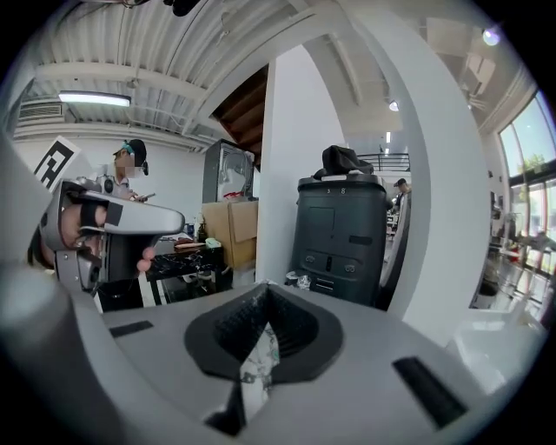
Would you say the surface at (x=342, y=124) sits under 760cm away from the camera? yes
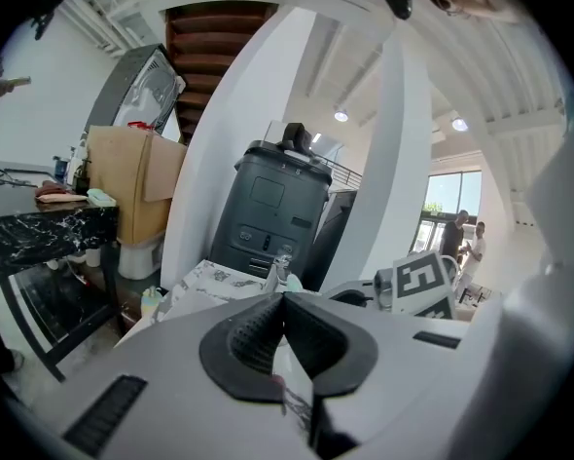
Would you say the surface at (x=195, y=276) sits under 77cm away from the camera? yes
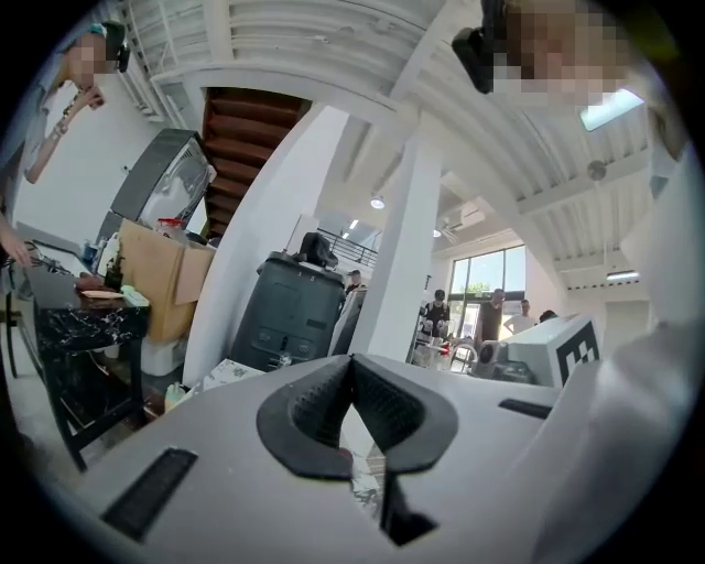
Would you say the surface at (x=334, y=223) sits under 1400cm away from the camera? yes
